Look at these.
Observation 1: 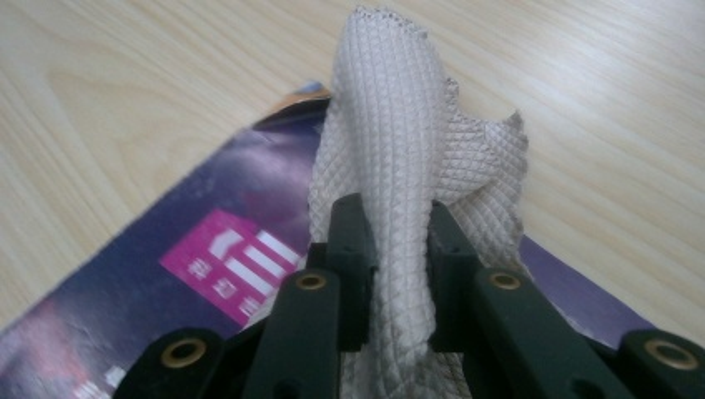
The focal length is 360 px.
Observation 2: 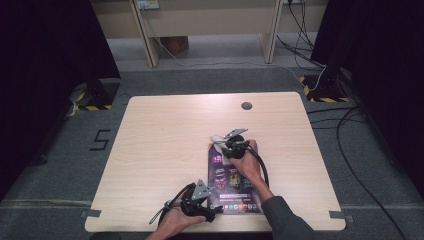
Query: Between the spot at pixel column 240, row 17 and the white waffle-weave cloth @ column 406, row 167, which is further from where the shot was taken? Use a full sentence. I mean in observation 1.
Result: Of the white waffle-weave cloth @ column 406, row 167 and the spot at pixel column 240, row 17, the camera is farther from the spot at pixel column 240, row 17.
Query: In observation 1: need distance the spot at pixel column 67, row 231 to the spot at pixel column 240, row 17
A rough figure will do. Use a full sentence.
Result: distance from the spot at pixel column 67, row 231 to the spot at pixel column 240, row 17 is roughly 12 centimeters
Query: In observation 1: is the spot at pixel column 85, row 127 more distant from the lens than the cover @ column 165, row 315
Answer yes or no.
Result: yes
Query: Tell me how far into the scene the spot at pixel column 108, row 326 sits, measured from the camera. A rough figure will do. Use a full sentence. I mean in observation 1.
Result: Judging by eye, the spot at pixel column 108, row 326 is 10 centimeters from the camera.
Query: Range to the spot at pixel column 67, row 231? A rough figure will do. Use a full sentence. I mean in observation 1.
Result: The scene depth at the spot at pixel column 67, row 231 is 13 centimeters.
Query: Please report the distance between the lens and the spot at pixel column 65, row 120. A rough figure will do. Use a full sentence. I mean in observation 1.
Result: Along the camera's viewing axis, the spot at pixel column 65, row 120 is 15 centimeters out.
